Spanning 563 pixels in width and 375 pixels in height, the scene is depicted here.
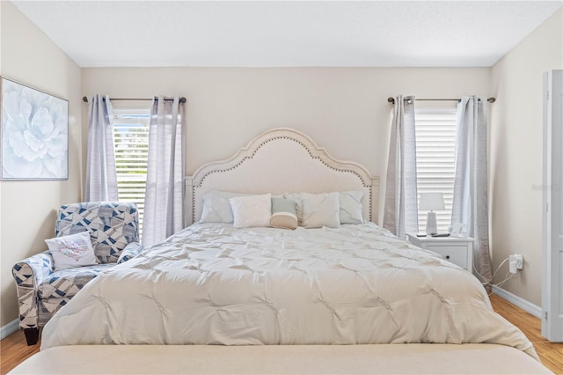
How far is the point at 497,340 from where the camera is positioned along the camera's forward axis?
1721mm

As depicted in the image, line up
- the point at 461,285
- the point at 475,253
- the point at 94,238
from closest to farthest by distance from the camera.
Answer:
the point at 461,285, the point at 94,238, the point at 475,253

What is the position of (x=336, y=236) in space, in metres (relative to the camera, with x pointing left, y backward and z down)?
(-0.44, -3.01, 0.39)

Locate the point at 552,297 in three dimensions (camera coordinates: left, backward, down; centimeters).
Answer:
(-199, -274, 80)

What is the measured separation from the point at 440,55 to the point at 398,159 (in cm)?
116

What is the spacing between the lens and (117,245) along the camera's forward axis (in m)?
3.48

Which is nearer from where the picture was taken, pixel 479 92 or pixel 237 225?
pixel 237 225

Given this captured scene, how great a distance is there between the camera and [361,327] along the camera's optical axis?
5.69 ft

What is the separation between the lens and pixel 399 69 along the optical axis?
4.23 meters

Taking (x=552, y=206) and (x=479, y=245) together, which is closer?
(x=552, y=206)

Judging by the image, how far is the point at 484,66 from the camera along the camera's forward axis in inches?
165

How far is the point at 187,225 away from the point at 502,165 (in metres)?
3.45

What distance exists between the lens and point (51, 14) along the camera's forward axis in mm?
3184

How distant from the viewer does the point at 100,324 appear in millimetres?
1754

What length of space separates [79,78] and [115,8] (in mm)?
1392

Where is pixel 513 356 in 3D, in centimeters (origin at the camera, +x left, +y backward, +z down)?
(-100, -161, 73)

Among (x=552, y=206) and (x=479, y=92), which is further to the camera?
(x=479, y=92)

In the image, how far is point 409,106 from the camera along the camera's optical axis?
4.14 metres

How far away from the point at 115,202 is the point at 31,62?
1492 millimetres

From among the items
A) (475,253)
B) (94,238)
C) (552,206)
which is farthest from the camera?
(475,253)

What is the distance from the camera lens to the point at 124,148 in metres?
4.27

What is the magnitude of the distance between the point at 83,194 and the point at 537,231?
4.62 meters

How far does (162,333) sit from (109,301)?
0.30m
